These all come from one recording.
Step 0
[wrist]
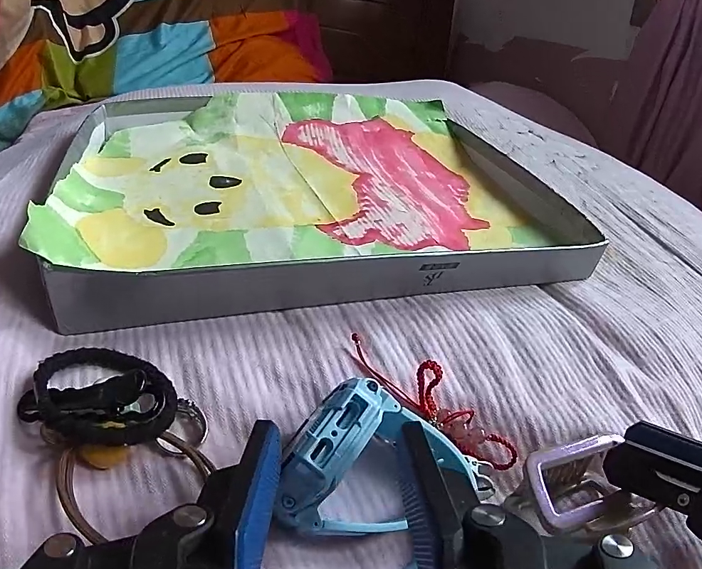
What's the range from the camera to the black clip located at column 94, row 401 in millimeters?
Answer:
112 millimeters.
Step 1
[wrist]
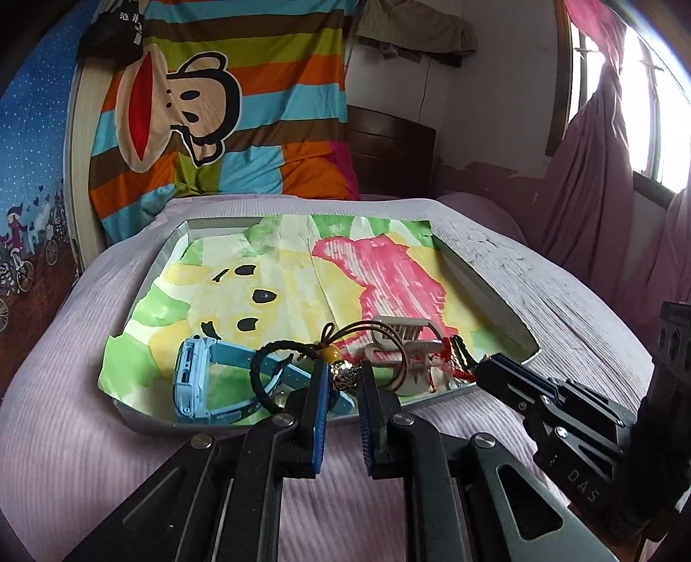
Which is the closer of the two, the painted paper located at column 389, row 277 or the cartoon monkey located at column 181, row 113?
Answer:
The painted paper.
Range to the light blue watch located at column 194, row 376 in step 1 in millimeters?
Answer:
120 millimeters.
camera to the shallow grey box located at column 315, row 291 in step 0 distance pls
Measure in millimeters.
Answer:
197 millimeters.
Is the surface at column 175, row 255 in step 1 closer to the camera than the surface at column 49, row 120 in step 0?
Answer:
Yes.
